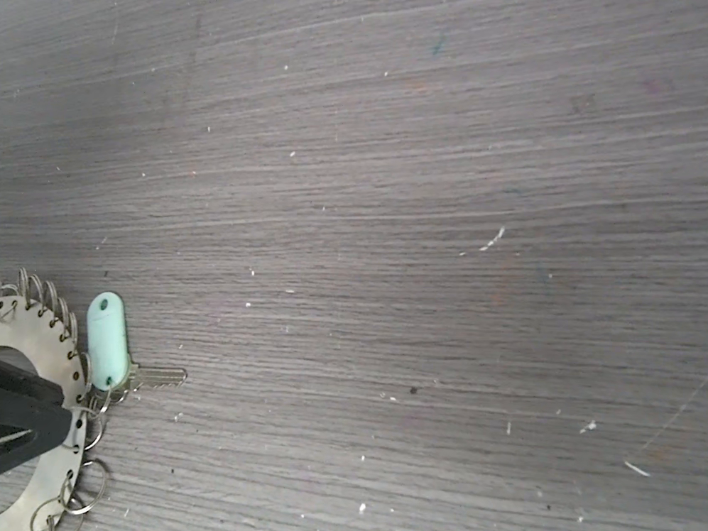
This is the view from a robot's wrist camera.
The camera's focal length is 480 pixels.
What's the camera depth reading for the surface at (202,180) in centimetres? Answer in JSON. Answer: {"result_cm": 24.5}
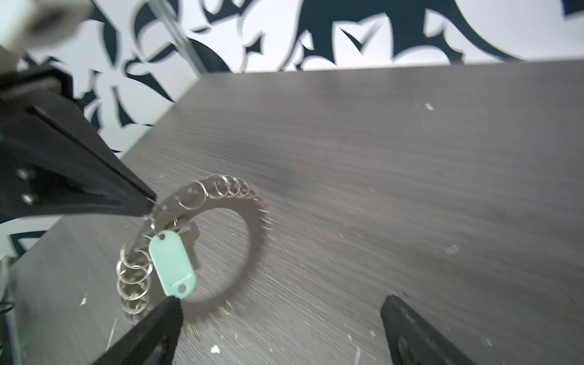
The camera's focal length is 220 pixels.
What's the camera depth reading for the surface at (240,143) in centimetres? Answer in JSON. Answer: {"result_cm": 44.9}
